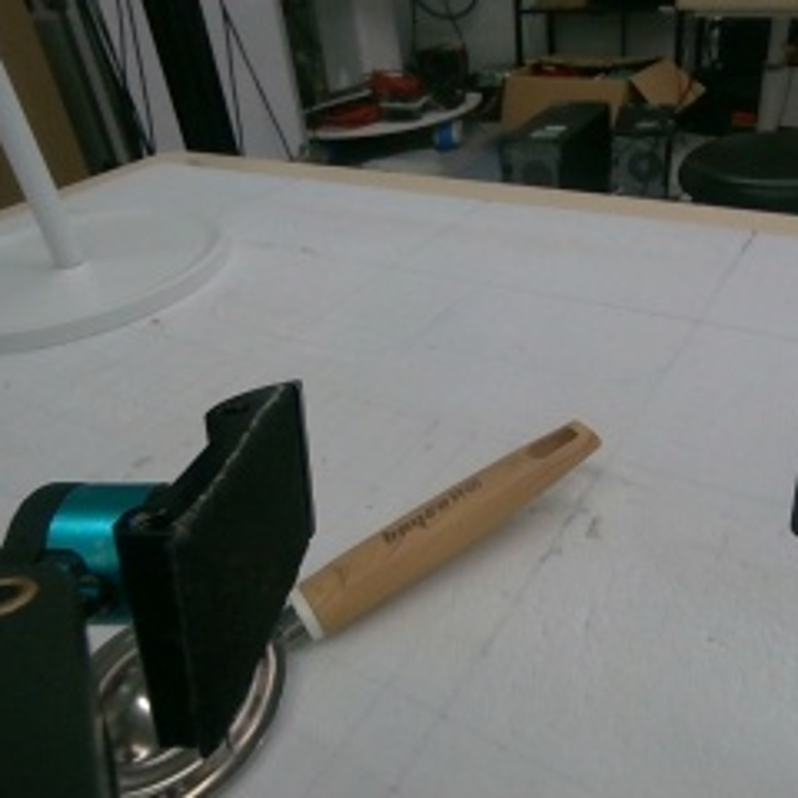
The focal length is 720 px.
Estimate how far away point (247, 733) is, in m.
0.204
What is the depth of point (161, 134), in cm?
145.4
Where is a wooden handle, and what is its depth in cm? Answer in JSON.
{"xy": [440, 527], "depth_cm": 23.8}
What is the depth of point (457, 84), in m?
3.378
